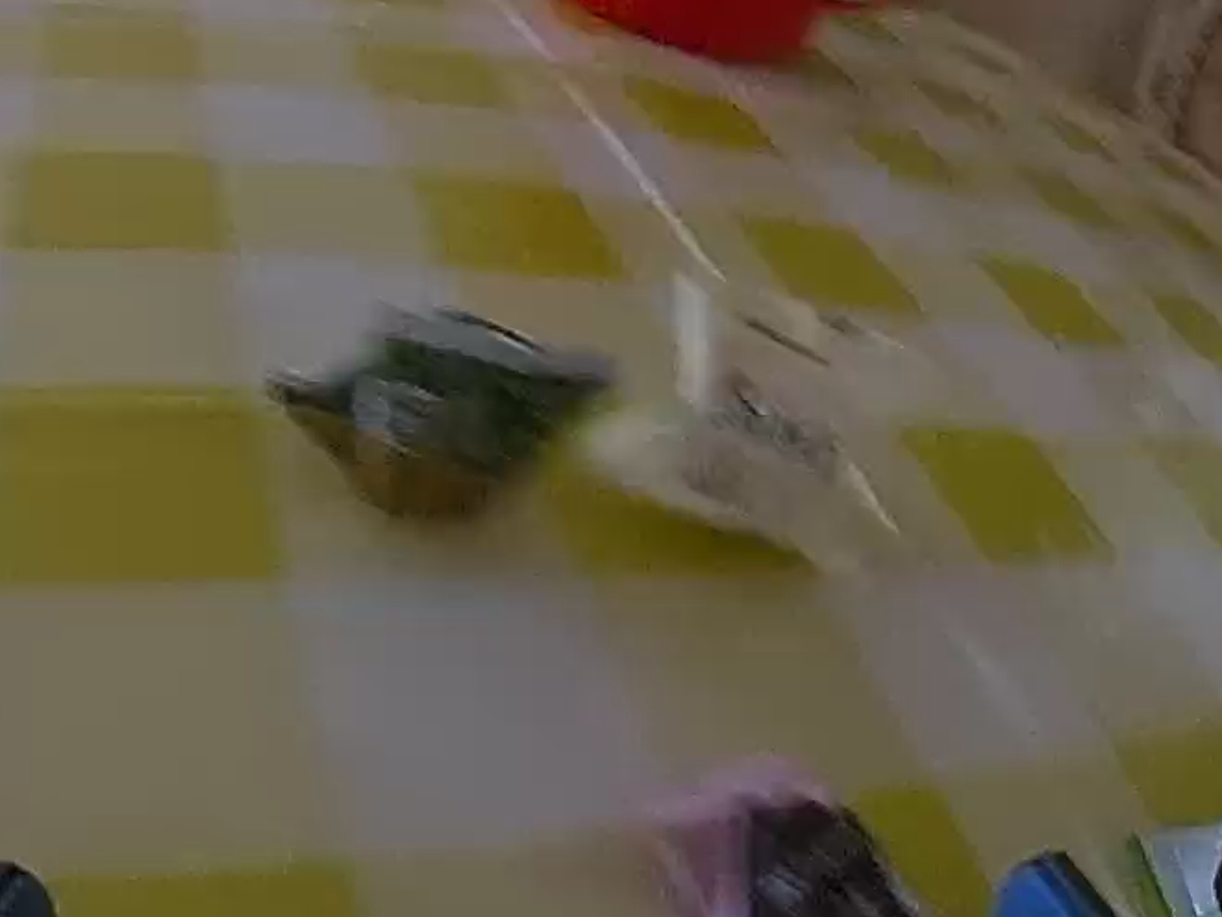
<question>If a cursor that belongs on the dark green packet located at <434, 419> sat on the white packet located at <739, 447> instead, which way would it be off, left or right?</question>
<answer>Right</answer>
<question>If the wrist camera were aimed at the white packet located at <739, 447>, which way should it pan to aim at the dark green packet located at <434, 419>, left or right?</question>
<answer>Left</answer>
